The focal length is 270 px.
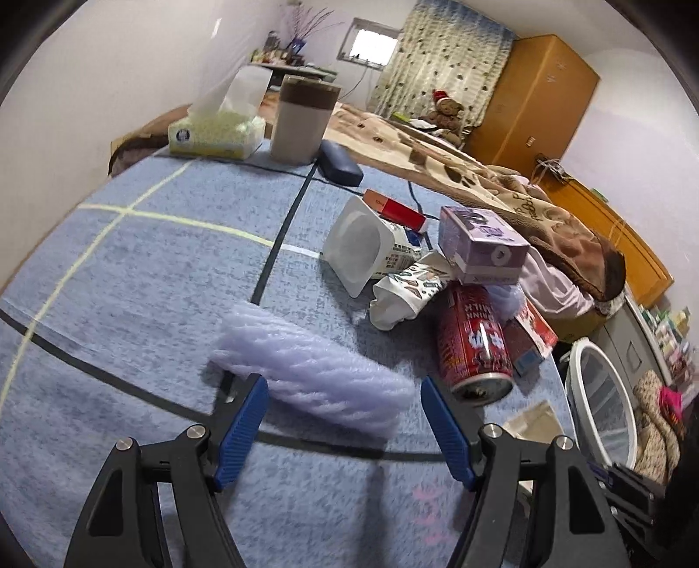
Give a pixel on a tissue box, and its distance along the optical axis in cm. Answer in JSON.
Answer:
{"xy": [214, 131], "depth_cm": 28.2}

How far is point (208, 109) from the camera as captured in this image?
265 mm

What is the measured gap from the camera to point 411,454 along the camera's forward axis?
13.9 centimetres

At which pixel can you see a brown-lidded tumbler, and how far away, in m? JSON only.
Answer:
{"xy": [301, 122], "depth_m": 0.308}

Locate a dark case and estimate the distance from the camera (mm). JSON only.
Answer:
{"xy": [340, 164], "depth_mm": 354}

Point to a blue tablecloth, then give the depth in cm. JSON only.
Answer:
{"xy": [144, 262], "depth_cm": 16.4}

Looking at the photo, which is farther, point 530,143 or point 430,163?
point 530,143

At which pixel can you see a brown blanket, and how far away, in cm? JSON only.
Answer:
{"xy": [480, 174], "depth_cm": 101.2}

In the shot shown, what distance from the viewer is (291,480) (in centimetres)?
11.2

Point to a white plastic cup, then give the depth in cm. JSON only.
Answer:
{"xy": [358, 244], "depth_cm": 19.9}

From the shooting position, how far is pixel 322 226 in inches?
10.33

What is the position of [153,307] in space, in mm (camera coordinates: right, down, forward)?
(-129, 1, 146)

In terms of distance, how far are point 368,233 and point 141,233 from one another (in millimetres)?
197

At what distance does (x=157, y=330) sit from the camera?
5.41 inches

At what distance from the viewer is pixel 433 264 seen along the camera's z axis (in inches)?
7.95

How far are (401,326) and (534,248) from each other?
2.178 feet

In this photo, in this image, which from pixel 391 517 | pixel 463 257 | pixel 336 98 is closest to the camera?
pixel 391 517

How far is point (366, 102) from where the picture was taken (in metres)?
2.060

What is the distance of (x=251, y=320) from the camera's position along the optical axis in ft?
0.441

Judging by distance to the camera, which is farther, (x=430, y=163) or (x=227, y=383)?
(x=430, y=163)

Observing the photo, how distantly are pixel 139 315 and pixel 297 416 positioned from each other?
12.2cm

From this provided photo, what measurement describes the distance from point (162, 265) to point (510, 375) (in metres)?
0.256

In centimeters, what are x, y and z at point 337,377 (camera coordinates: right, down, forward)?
(-0.4, 3.5, 12.8)
